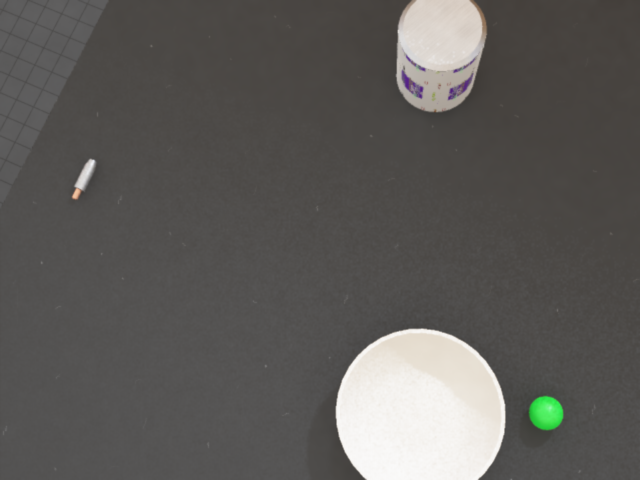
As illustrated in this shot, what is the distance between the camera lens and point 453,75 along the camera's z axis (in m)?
0.71

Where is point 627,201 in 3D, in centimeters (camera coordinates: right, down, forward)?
(28.4, -3.6, 76.7)

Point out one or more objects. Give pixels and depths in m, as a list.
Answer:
- bowl (420,409): 0.743 m
- plug (84,178): 0.803 m

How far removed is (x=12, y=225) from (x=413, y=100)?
1.335 feet

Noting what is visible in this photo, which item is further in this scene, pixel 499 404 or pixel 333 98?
pixel 333 98

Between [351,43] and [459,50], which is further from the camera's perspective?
[351,43]

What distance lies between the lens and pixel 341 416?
71.4 cm

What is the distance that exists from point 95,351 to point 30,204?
0.16 meters

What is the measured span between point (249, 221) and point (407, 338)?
0.620 ft

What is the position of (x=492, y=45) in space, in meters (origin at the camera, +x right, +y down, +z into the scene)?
(0.168, -0.189, 0.806)

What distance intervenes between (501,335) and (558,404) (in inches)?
3.08

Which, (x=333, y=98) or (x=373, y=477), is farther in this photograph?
(x=333, y=98)

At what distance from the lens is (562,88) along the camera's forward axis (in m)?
0.79

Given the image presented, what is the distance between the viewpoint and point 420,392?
74.6 centimetres

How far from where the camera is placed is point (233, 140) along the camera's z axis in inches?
31.83

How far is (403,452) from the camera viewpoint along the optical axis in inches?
29.02

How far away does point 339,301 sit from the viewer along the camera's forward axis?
30.36 inches

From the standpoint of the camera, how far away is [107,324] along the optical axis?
78.4cm
